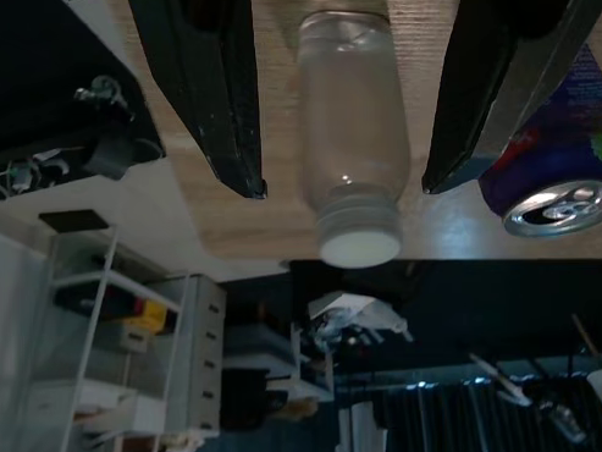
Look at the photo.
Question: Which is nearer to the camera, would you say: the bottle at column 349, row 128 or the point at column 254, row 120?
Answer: The point at column 254, row 120

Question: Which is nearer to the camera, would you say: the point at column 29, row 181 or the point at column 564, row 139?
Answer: The point at column 564, row 139

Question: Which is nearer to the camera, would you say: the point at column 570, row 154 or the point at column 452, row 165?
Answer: The point at column 452, row 165

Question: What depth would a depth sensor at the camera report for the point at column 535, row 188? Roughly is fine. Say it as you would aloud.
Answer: One hundred eighty-three millimetres

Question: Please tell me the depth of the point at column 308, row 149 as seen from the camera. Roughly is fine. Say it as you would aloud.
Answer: One hundred seventy-one millimetres

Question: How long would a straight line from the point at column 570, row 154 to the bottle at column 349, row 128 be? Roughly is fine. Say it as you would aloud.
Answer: Eighty-three millimetres

